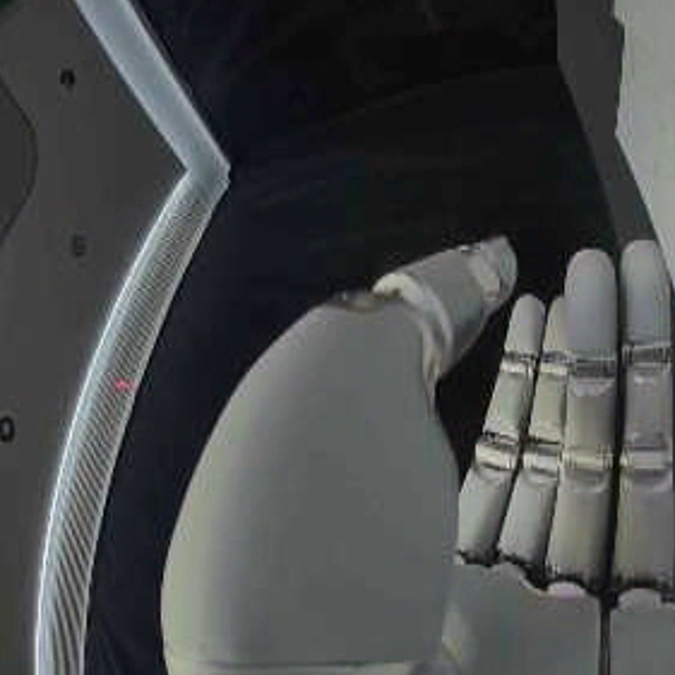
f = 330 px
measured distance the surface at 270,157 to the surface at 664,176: 1783 mm
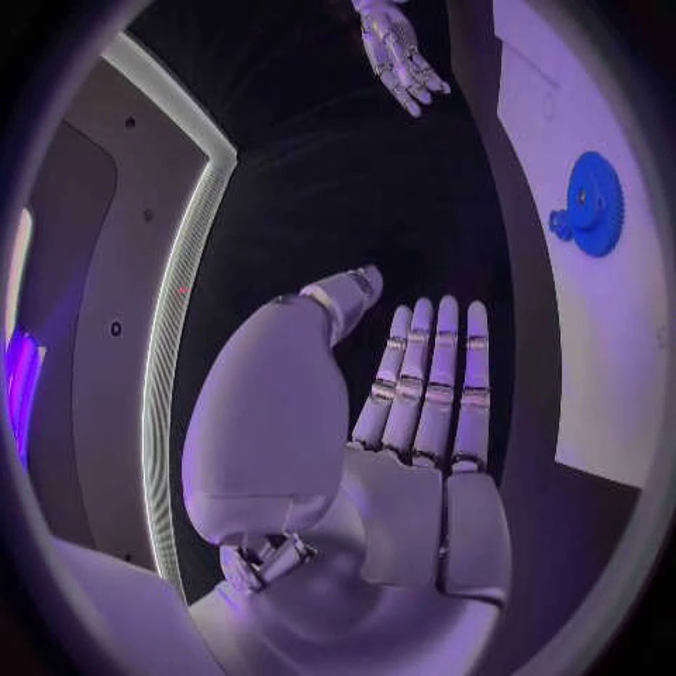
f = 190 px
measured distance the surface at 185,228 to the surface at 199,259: 260 mm
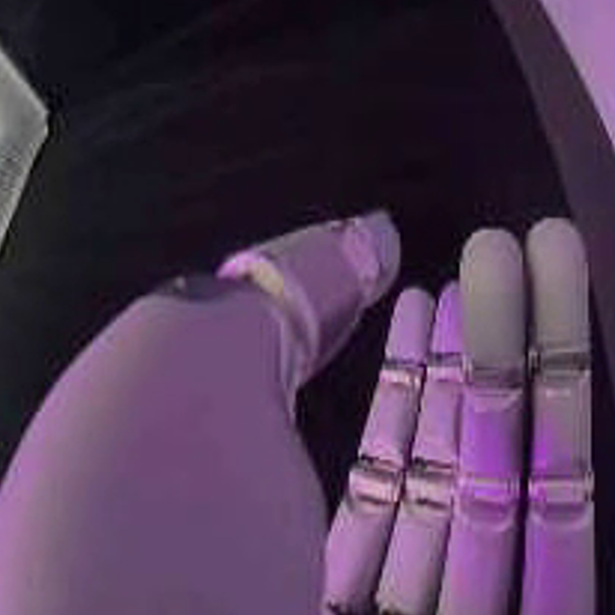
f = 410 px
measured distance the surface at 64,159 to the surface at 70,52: 390 mm
